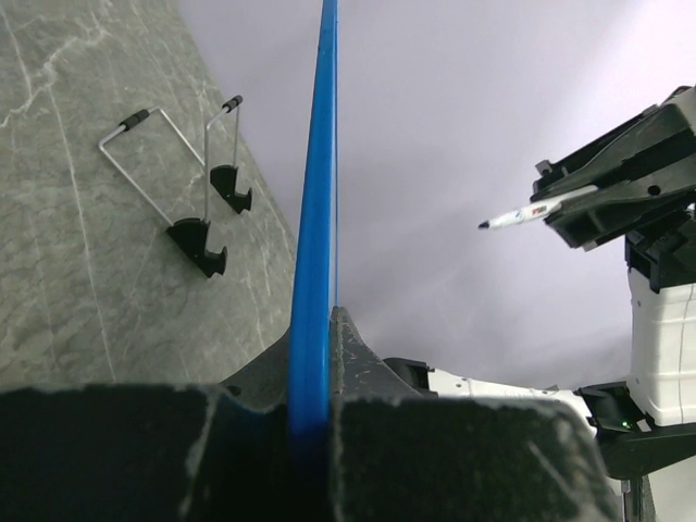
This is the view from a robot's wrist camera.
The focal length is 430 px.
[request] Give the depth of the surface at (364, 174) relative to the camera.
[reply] 76.0 cm.
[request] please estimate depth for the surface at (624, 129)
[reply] 29.5 cm.
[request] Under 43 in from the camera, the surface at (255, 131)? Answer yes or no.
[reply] Yes.
